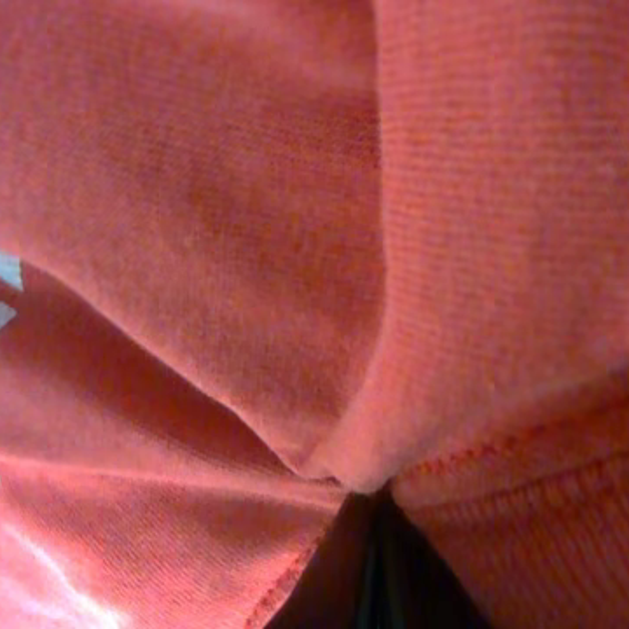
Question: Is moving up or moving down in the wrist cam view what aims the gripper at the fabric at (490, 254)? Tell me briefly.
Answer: Up, in the camera frame.

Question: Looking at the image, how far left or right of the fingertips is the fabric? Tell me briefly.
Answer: Should be 0.015 m right.

